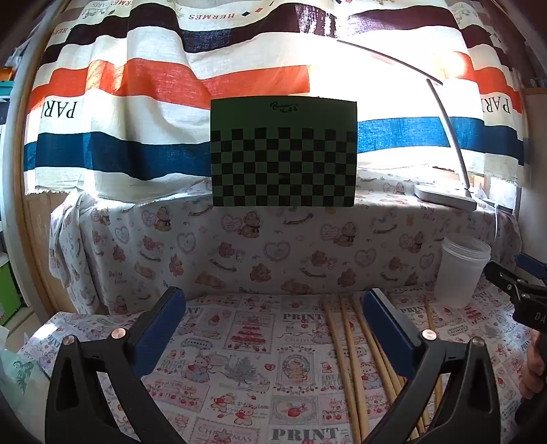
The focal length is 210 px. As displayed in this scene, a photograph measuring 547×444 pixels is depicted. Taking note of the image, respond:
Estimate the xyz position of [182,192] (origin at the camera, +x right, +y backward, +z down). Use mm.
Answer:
(-147, -319, -58)

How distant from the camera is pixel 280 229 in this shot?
278mm

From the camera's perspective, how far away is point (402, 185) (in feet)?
1.194

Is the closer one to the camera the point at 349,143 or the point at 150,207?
the point at 349,143

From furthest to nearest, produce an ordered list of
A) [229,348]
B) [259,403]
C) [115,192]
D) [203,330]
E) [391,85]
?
[391,85] → [115,192] → [203,330] → [229,348] → [259,403]

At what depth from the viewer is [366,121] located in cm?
33.9

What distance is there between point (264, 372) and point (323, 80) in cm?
48.0

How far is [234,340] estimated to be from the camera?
0.220m

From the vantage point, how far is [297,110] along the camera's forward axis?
209mm

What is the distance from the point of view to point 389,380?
0.142 m

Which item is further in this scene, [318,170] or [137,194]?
[137,194]

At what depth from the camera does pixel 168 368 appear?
169mm

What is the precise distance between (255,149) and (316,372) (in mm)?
249

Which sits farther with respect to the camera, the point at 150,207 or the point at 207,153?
the point at 207,153

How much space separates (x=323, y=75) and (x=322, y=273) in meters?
0.375

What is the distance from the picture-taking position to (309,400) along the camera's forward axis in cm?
14.0

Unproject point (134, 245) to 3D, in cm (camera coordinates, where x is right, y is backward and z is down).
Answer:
(-23.0, -29.5, 2.8)

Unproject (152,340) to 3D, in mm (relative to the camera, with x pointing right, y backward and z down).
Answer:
(-48, -66, 45)

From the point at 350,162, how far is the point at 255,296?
0.228 metres

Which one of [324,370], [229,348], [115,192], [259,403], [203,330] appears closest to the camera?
[259,403]

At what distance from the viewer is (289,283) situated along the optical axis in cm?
30.5

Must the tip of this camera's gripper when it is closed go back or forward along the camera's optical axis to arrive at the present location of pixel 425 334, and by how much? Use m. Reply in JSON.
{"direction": "back", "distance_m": 0.073}

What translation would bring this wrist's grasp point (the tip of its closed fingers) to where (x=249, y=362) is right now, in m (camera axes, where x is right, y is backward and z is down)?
(-0.024, -0.057, 0.106)

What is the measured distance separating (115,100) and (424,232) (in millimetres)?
561

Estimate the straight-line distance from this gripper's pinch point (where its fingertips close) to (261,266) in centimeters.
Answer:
16.7

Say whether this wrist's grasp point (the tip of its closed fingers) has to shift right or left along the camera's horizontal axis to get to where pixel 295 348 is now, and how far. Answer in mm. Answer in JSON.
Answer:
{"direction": "right", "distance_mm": 27}

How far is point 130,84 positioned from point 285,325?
425 mm
